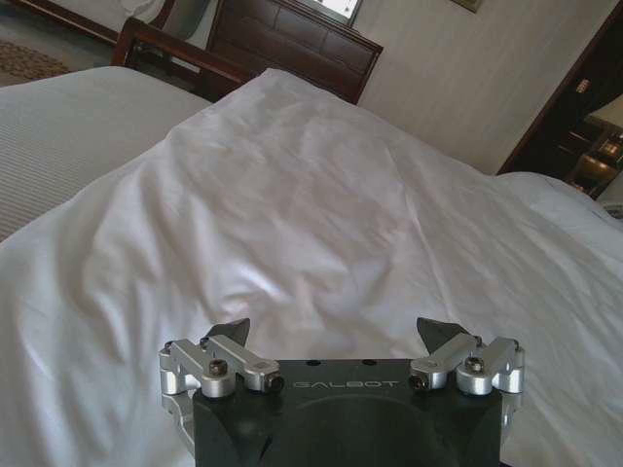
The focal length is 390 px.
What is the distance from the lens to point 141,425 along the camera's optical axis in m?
0.22

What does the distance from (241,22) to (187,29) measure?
0.40 meters

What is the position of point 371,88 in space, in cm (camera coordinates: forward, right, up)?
(321.8, 48.7, 126.1)

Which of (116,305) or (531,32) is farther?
(531,32)

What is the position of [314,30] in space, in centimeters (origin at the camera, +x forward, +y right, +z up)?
(262.9, 1.1, 142.7)

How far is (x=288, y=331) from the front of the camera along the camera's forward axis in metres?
0.31

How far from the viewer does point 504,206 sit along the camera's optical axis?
106.9 cm

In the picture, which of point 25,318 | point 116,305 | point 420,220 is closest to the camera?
point 25,318

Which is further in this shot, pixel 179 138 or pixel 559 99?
pixel 559 99

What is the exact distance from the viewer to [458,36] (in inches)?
119.31

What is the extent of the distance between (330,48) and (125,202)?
266.6cm

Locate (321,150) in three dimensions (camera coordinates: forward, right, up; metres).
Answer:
(0.766, 0.017, 0.175)

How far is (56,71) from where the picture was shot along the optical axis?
2152 mm

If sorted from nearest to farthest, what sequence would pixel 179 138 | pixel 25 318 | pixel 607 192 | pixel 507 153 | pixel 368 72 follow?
pixel 25 318, pixel 179 138, pixel 607 192, pixel 368 72, pixel 507 153

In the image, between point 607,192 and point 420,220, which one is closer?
point 420,220

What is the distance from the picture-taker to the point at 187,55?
134.6 centimetres

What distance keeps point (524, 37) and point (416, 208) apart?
125.06 inches

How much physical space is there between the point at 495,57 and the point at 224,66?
263.5 centimetres

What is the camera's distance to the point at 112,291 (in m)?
0.25

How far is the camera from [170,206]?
377mm

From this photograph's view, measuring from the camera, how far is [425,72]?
3158 mm

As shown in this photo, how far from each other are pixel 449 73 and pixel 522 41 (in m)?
0.59

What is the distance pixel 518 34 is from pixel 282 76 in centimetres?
265.6
